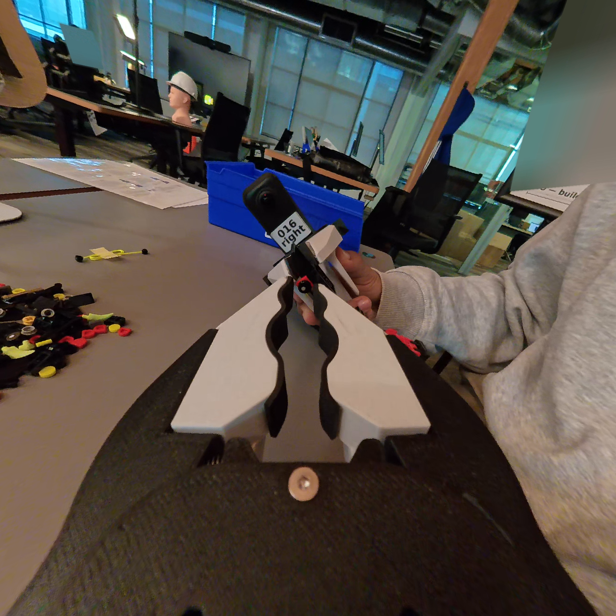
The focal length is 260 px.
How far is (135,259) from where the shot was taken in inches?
12.39

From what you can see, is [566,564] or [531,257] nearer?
[566,564]

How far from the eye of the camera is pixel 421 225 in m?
2.29

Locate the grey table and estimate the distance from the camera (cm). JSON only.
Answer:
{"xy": [166, 300], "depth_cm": 26.9}

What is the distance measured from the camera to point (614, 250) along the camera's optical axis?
0.23m

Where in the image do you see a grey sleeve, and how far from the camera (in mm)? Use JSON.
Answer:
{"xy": [500, 300], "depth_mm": 336}

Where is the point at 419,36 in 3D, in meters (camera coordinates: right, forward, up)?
(1.733, 4.018, 4.227)

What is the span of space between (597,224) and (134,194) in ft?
2.20

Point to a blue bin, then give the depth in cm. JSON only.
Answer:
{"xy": [233, 200], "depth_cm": 44.9}

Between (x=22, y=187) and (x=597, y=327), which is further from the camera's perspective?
(x=22, y=187)

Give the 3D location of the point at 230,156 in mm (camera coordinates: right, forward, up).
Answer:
(-721, 2405, 1408)

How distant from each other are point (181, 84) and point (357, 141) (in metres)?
1.73

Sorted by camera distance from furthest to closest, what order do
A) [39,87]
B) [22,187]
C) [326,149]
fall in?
1. [326,149]
2. [22,187]
3. [39,87]

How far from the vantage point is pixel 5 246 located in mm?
266

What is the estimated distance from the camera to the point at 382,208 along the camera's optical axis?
2448 mm

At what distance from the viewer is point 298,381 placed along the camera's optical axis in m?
0.23

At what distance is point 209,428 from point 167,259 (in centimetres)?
33.0

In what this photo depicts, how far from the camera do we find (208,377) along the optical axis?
77mm

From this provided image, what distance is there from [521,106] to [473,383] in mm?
6312

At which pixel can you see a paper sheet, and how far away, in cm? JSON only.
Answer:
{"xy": [116, 181], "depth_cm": 52.6}

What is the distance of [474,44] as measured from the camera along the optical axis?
2.05 meters
